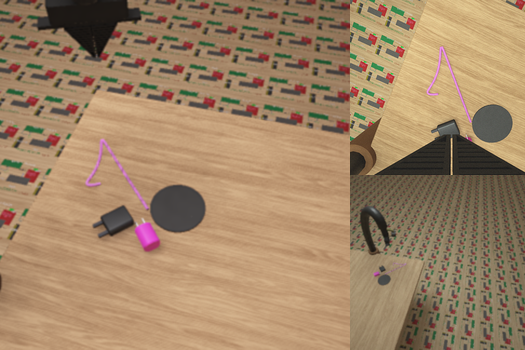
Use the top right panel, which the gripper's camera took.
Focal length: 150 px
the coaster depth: 35.8 cm.
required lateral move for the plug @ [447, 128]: Left.
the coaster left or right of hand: Right.
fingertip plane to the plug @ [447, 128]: 24.2 cm.
